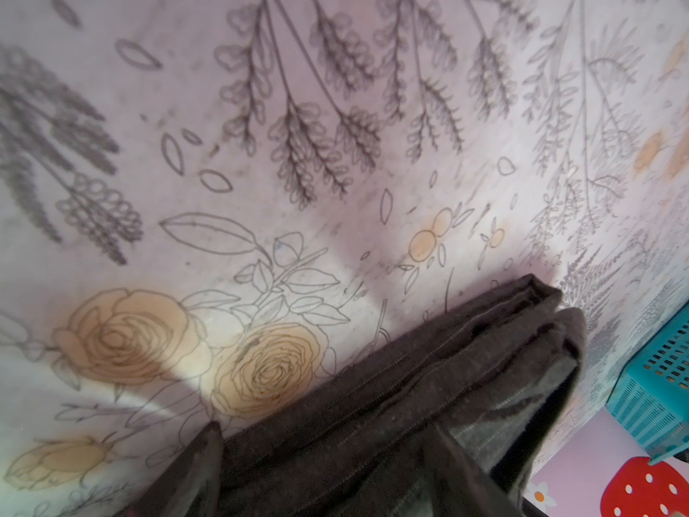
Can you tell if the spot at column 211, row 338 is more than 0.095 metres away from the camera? no
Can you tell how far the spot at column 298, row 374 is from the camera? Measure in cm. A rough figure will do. 10 centimetres
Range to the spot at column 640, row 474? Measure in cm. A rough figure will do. 63 centimetres
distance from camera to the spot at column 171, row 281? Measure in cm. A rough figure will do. 6 centimetres
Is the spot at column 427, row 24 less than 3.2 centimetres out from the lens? no
